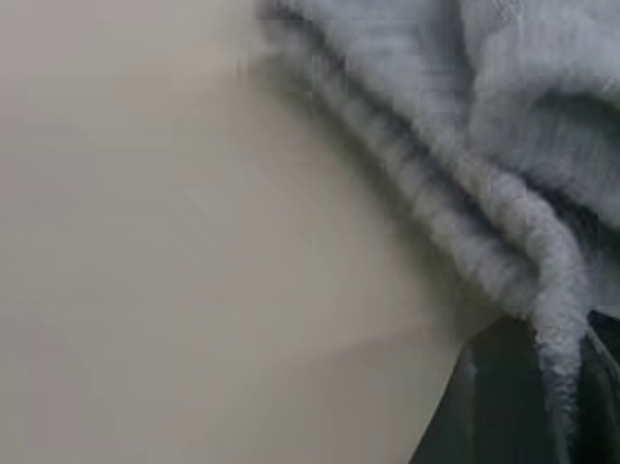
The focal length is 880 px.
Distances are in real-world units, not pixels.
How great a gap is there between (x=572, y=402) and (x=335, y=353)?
0.031 metres

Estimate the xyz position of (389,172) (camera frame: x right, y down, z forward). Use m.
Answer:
(0.009, -0.007, 0.104)

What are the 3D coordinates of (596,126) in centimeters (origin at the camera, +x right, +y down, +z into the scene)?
(3.1, -1.1, 9.1)

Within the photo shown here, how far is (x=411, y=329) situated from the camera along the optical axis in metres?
0.100

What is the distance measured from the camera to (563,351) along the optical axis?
7.8 cm

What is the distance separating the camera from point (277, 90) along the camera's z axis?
11.8 centimetres

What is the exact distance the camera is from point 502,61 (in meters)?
0.090

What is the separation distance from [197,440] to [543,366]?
0.122 ft

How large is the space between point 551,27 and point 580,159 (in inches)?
0.56

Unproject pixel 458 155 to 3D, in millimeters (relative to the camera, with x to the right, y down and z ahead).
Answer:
(16, -8, 95)

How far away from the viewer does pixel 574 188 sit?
9.0 centimetres

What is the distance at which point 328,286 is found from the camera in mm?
103

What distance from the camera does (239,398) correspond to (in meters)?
0.095

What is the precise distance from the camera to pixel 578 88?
0.089 meters

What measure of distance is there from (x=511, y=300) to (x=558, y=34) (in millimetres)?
28

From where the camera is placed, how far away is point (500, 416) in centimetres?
6.8

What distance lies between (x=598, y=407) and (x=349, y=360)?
3.4cm

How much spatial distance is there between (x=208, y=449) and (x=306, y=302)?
0.020m
